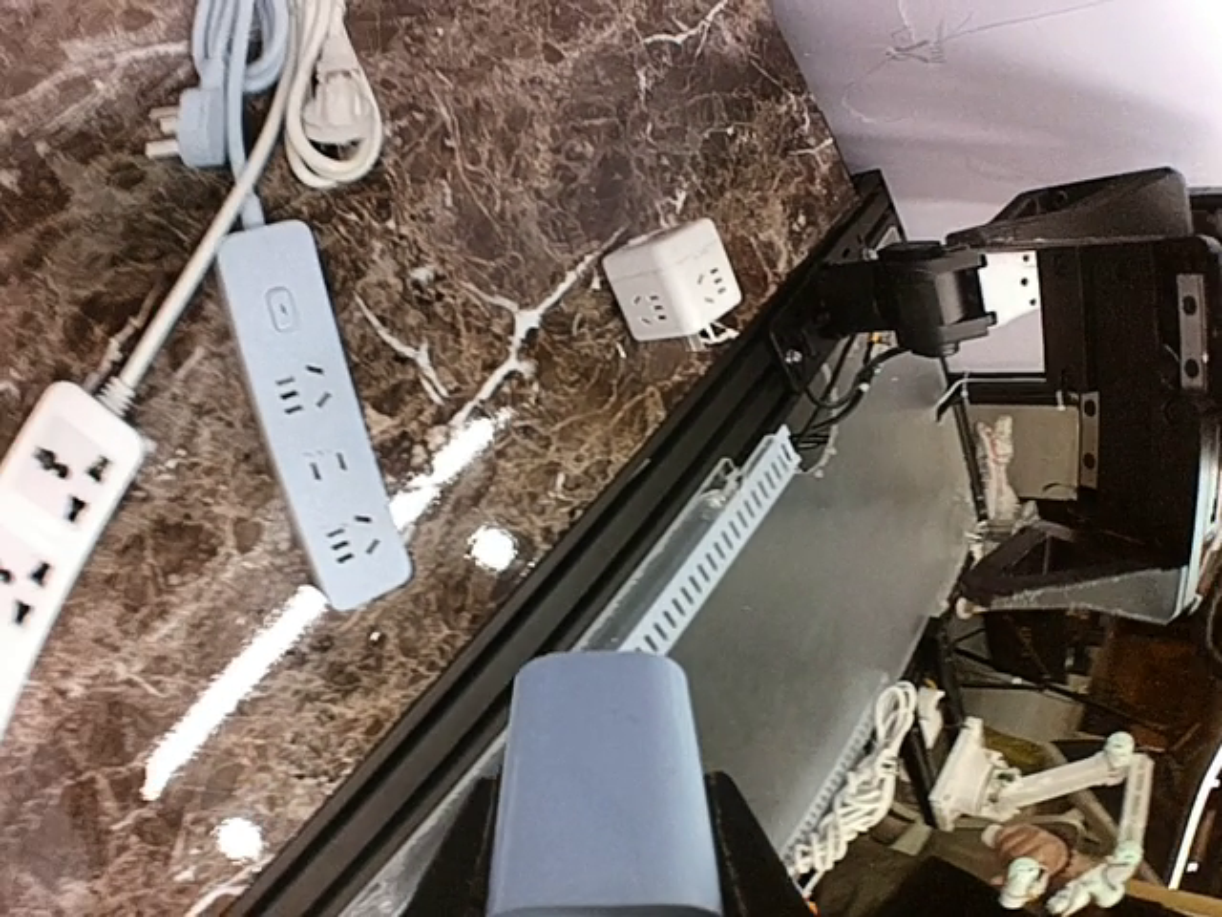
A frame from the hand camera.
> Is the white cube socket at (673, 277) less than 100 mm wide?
Yep.
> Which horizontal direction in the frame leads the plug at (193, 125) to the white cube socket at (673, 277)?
Right.
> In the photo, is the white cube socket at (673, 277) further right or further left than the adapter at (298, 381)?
Right.
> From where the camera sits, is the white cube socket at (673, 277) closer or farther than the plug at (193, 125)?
Farther.
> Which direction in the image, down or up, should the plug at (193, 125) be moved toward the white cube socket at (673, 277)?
Down.
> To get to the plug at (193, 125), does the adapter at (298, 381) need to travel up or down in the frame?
Up.
